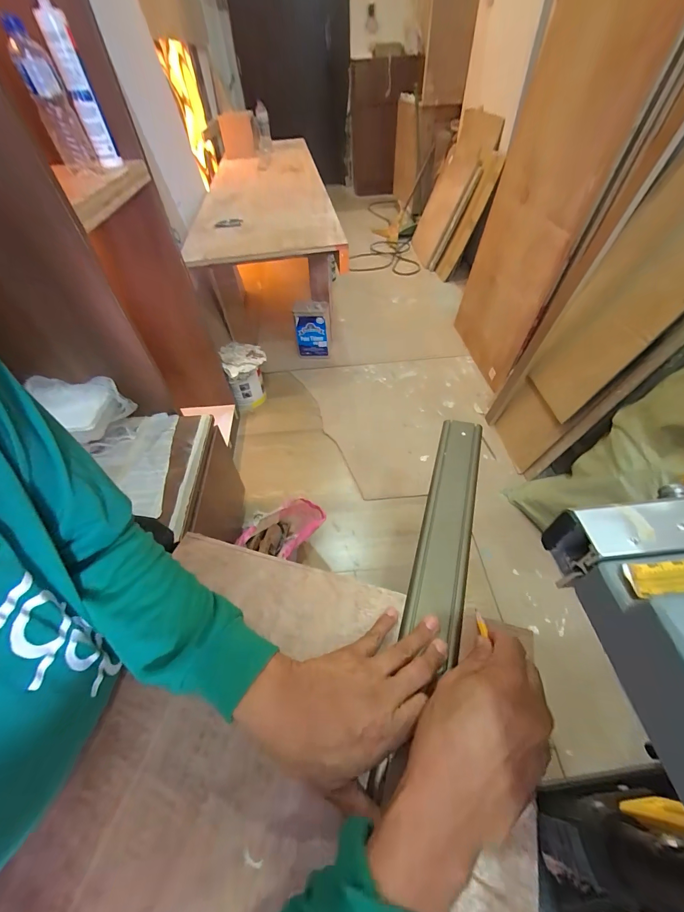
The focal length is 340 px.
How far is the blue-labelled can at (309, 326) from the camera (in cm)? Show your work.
Edges: (310, 301), (315, 358)
Actual span ~ 27.2 cm
Apparent span = sqrt((315 - 310)**2 + (358 - 301)**2) = 57 px
Distance from the camera = focal length * actual span / apparent span = 340 * 27.2 / 57 = 162.2 cm
